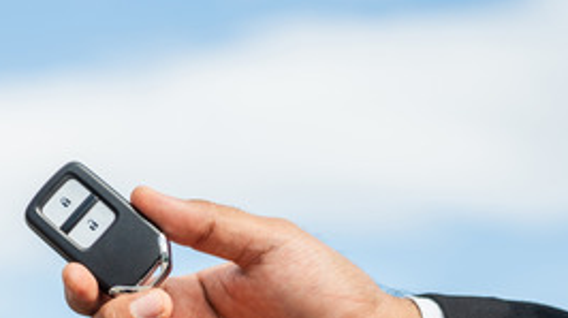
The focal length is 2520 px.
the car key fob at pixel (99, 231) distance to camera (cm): 141
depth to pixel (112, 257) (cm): 141
